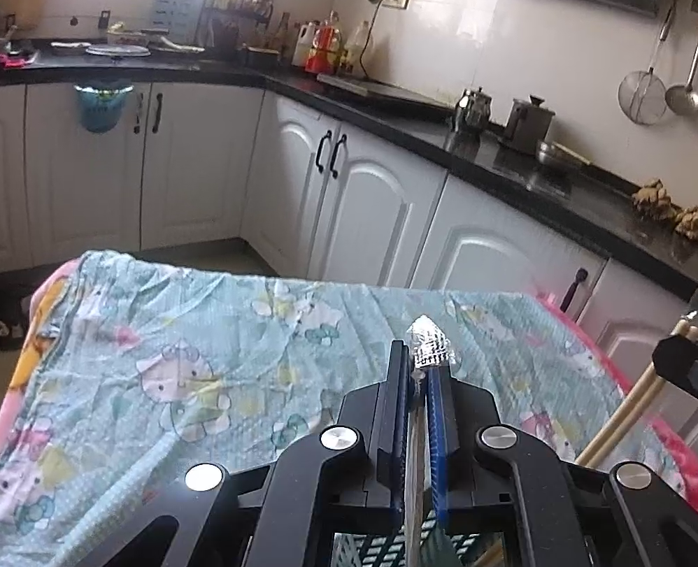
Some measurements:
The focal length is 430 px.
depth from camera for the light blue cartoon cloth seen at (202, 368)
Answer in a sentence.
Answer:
The range from the camera to the light blue cartoon cloth seen at (202, 368) is 0.426 m.
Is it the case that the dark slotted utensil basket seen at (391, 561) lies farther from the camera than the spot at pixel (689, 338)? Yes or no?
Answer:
Yes.
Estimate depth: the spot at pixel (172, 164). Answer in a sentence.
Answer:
The spot at pixel (172, 164) lies at roughly 1.313 m from the camera.
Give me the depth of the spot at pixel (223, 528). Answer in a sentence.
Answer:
Seen from the camera, the spot at pixel (223, 528) lies at a depth of 0.061 m.
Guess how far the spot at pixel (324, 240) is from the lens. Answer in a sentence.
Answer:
The range from the camera to the spot at pixel (324, 240) is 1.273 m.
